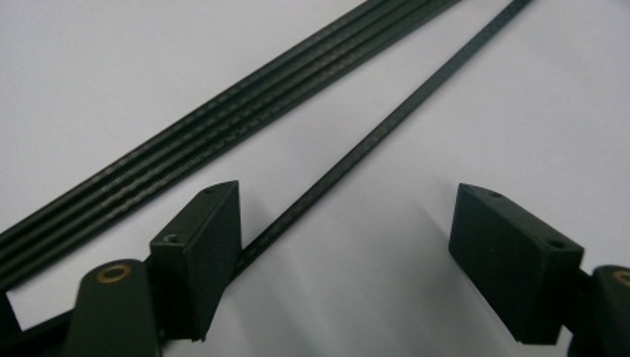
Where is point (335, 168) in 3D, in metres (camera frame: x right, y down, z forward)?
(0.008, -0.004, 0.115)

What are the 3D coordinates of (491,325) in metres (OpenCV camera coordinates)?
(0.053, 0.044, 0.096)

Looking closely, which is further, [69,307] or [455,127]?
[455,127]

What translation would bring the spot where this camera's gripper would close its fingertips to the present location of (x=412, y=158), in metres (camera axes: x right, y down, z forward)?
(0.027, -0.016, 0.004)

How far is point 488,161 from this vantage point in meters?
0.12

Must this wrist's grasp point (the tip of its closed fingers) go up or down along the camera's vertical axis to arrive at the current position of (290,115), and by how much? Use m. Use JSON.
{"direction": "up", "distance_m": 0.033}

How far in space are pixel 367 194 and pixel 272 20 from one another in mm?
89

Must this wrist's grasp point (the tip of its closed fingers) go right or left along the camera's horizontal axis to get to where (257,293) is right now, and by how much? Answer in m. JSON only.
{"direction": "left", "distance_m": 0.026}

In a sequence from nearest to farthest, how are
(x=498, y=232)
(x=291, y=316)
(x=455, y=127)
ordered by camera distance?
(x=498, y=232) → (x=291, y=316) → (x=455, y=127)

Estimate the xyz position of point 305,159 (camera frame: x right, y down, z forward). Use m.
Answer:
(-0.003, -0.007, 0.116)

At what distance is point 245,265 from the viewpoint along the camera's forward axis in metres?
0.10

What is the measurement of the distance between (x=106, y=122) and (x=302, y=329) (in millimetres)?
103

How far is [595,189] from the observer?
0.11 metres

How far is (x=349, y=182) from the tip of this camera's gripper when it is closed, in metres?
0.008

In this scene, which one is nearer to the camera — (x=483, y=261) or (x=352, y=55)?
(x=483, y=261)

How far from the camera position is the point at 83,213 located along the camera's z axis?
0.11 m

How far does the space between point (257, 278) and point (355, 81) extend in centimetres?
8.4

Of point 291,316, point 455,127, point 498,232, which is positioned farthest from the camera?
point 455,127

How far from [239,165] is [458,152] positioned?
3.13 inches

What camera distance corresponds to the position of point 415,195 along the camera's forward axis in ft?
0.36

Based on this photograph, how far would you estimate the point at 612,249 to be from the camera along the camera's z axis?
10.5 cm

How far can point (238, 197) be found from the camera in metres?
0.10

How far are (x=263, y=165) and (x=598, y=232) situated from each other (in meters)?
0.12

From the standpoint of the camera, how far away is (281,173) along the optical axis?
0.375 ft

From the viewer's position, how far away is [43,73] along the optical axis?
12.9cm

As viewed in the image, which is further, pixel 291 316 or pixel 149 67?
pixel 149 67
